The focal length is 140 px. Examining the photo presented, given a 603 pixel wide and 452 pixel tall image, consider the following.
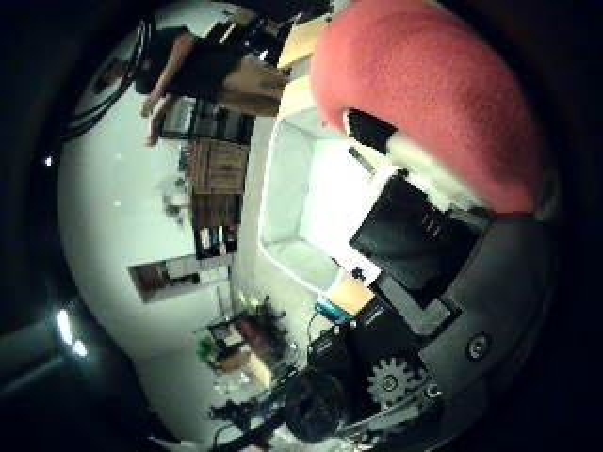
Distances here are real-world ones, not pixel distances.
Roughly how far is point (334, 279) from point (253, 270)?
234.3 centimetres

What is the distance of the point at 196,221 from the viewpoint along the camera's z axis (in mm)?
1831

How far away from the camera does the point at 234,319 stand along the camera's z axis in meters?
1.678

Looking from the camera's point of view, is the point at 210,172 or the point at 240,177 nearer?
the point at 210,172

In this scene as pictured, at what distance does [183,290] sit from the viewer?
2330mm

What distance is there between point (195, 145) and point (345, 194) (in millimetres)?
2119

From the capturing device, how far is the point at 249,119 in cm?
197.1

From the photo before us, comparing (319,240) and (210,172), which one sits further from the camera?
(210,172)

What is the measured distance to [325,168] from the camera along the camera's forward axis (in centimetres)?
38.4

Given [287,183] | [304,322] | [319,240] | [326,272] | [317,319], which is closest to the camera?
[326,272]

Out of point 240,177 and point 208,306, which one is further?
point 208,306

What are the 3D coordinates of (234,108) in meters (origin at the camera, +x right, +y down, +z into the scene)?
(-0.425, -0.724, 0.692)

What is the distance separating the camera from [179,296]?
7.199 ft

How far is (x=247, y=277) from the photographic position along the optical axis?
2.501 m

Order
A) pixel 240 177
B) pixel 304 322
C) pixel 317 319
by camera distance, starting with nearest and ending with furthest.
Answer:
pixel 317 319
pixel 304 322
pixel 240 177

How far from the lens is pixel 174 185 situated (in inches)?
61.79

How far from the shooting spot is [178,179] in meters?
1.584

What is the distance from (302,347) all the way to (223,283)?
2.335 metres

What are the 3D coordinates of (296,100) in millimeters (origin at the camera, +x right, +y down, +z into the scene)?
(-17, -430, 405)

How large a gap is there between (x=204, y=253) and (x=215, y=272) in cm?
83.1

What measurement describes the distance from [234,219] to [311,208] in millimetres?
2232

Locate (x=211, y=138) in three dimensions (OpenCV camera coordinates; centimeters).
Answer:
(-127.2, -119.0, 162.2)

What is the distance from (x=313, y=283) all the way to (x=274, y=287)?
1.957 m
